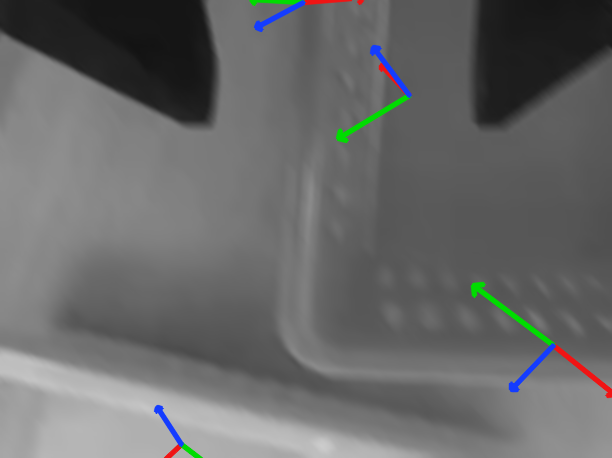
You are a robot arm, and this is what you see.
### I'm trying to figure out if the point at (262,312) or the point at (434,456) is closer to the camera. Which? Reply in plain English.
The point at (434,456) sits closer.

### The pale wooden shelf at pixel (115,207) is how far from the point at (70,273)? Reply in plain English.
Around 20 millimetres, point to point.

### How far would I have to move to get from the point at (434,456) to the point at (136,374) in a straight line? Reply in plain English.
Just about 55 millimetres.

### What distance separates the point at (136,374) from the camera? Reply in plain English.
The point at (136,374) sits about 137 millimetres away.

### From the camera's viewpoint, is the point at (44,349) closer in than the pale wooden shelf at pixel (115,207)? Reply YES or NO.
YES

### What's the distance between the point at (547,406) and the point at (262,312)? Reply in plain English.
Approximately 81 millimetres.

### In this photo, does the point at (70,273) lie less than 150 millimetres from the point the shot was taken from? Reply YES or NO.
NO

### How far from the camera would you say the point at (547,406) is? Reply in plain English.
Approximately 196 millimetres.

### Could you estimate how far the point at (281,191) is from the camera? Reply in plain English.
The point at (281,191) sits about 196 millimetres away.

